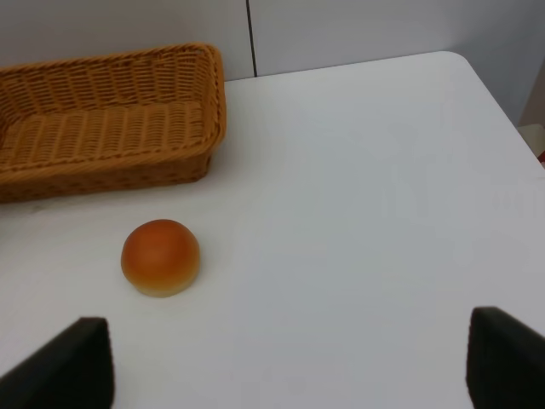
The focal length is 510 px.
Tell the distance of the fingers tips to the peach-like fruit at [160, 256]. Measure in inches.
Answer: 12 inches
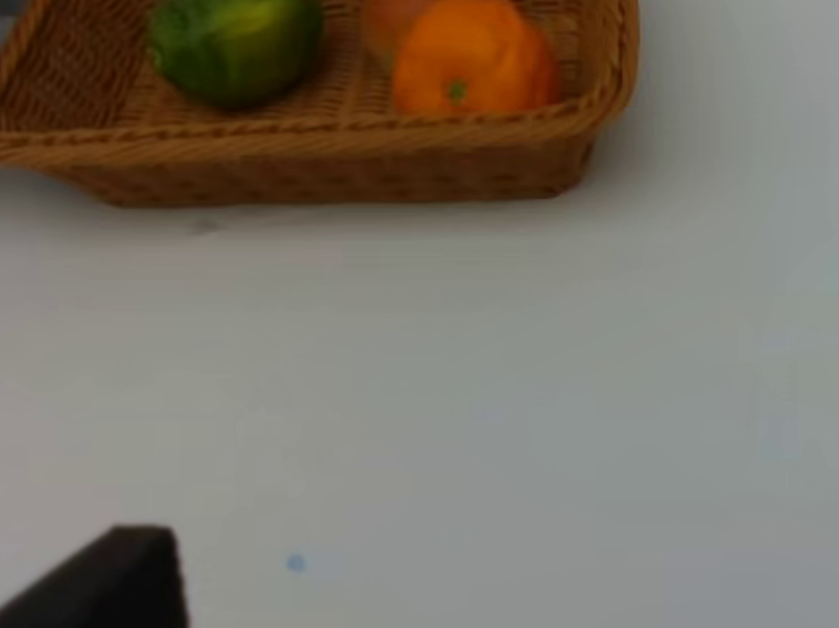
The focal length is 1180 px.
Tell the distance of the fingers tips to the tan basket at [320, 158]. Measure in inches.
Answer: 17 inches
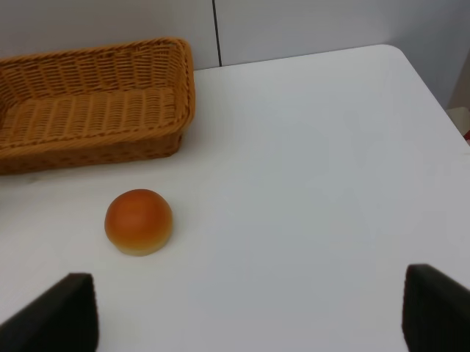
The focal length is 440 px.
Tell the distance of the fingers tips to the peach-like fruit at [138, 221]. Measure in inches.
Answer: 12 inches
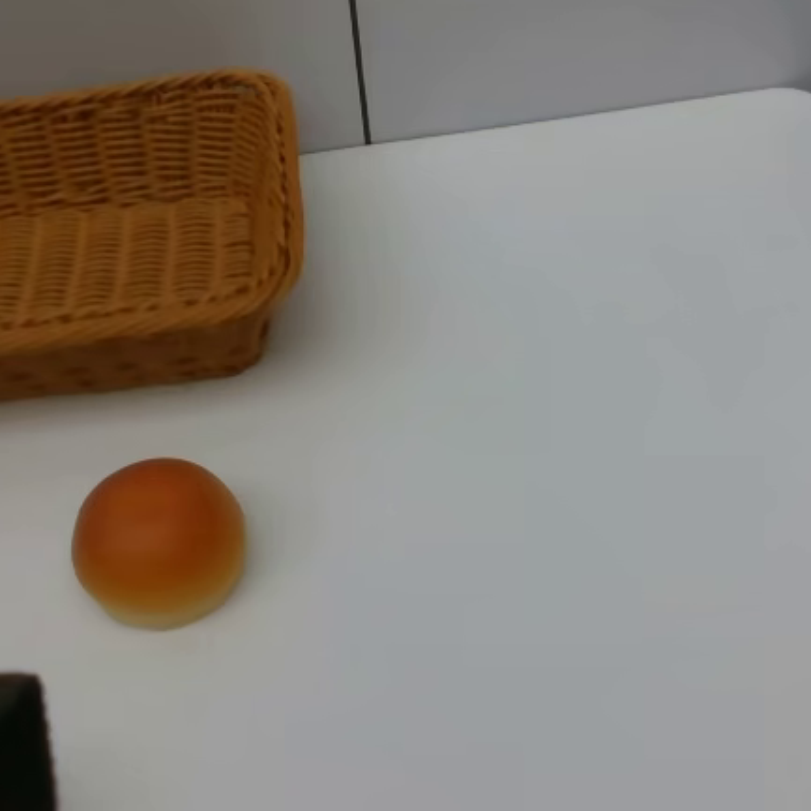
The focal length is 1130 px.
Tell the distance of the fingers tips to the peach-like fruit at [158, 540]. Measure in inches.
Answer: 12 inches
